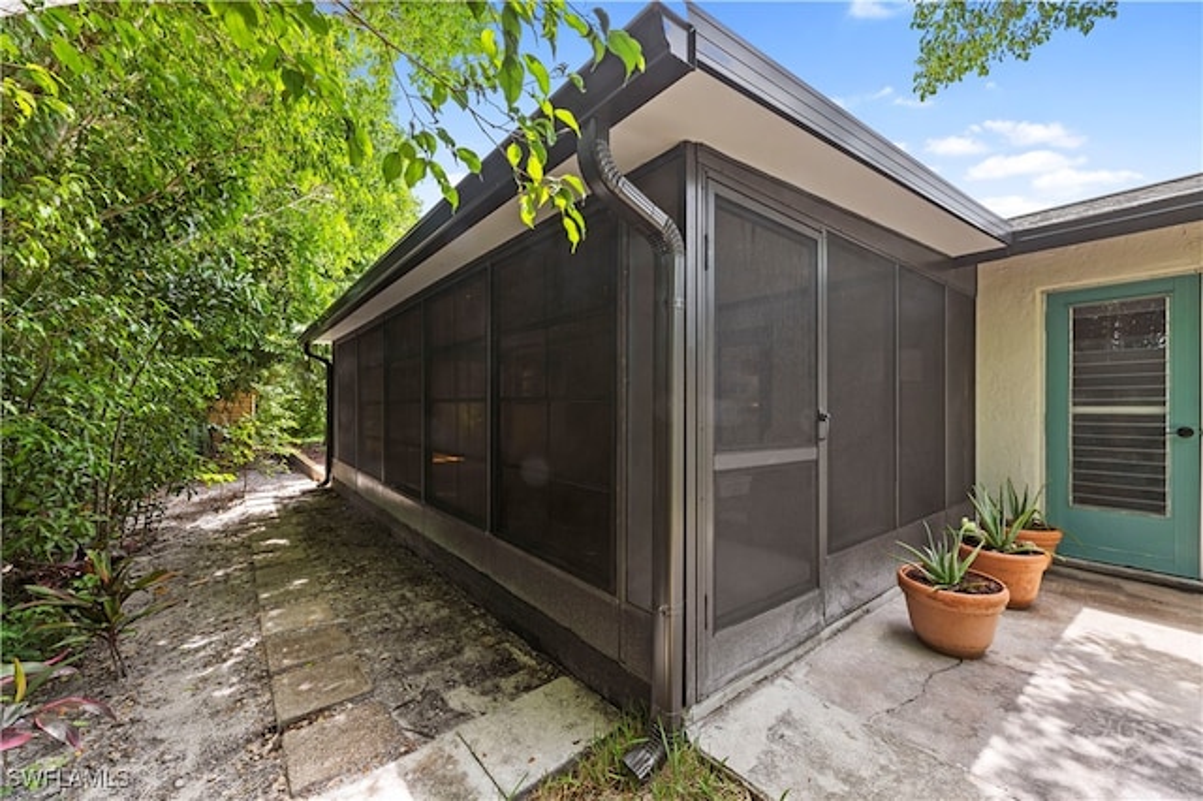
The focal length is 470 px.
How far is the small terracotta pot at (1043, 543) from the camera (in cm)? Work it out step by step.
Edge pixels: (1018, 536), (1062, 536)
Real size ≈ 31.1 cm
Size in pixels = 1062 - 1018 = 44 px
Depth = focal length · real size / size in pixels = 470 · 31.1 / 44 = 332.2 cm
